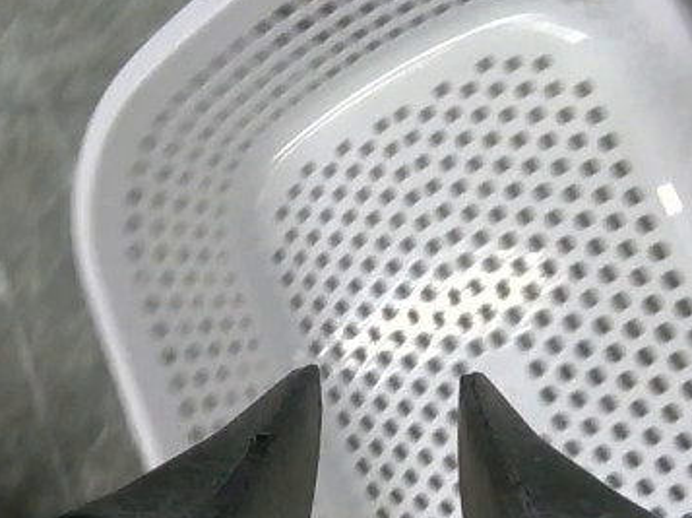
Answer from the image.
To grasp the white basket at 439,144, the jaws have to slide right.
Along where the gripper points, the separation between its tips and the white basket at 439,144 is 18 centimetres.
